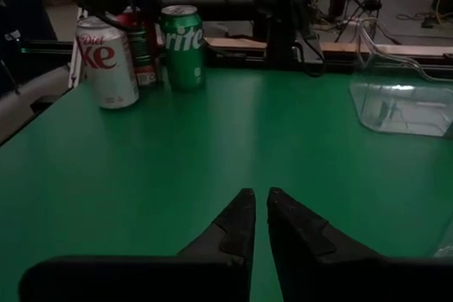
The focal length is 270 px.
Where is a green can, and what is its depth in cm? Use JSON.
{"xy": [182, 29], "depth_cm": 39.6}
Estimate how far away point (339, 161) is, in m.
0.328
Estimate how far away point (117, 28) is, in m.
0.361
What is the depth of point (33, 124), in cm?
39.3
